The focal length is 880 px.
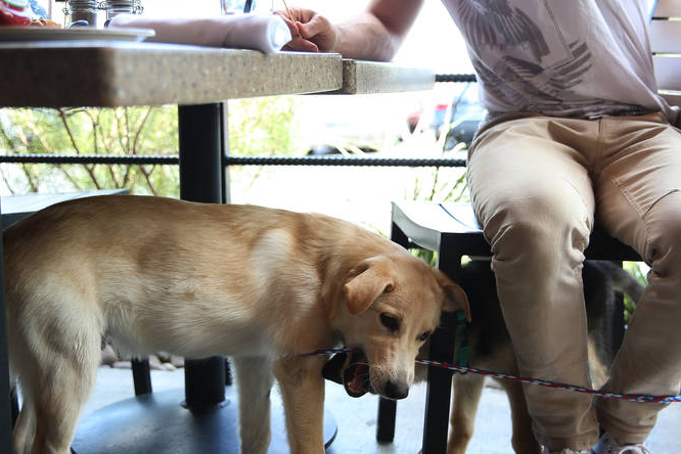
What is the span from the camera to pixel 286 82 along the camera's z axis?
114 centimetres

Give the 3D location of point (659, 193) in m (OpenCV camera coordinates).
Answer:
(0.60, -0.06, 1.64)

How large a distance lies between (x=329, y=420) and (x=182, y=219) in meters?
0.86

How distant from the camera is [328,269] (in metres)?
1.69

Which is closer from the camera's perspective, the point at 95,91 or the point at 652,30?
the point at 95,91

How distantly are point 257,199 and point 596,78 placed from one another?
3075 mm

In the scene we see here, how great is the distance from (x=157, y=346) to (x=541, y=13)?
3.50ft

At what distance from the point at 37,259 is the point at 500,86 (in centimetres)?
111

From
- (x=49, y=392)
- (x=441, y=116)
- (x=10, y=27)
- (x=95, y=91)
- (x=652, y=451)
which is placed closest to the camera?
(x=95, y=91)

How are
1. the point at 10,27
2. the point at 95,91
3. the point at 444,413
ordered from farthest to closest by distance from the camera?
the point at 444,413, the point at 10,27, the point at 95,91

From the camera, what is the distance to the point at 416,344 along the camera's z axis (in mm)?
1692

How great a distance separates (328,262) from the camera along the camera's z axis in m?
1.70

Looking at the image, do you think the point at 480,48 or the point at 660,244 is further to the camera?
the point at 480,48

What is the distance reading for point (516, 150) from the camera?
1.80 meters

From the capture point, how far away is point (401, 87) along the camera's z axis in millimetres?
1856

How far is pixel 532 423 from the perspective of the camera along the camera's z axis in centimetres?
187

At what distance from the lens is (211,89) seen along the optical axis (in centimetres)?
91

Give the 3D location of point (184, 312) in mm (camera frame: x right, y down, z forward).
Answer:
(-283, 155, 1608)

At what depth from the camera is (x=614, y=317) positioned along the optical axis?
78.7 inches

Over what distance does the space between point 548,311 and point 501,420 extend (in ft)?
2.81

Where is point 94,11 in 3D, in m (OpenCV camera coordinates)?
(-0.43, -0.38, 1.55)

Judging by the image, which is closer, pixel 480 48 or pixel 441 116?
pixel 480 48

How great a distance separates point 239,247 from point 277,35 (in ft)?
1.96
